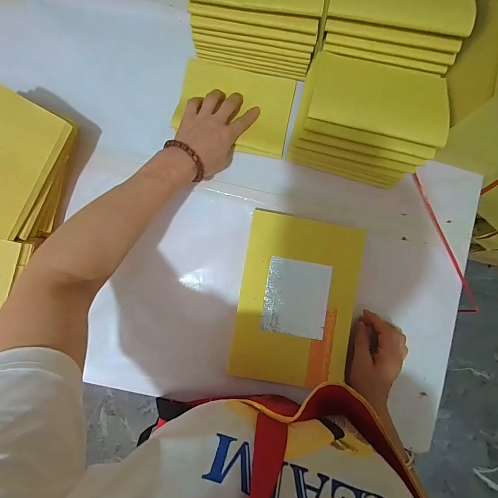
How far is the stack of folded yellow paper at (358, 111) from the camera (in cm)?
40.8
